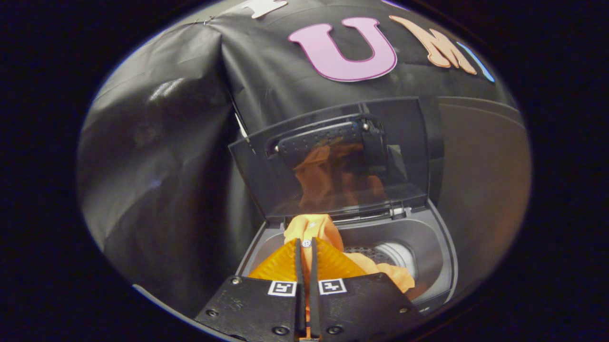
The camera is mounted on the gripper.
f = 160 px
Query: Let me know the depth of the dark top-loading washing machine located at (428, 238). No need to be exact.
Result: That's 0.19 metres.
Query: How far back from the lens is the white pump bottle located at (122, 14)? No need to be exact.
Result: I can't see the white pump bottle here.
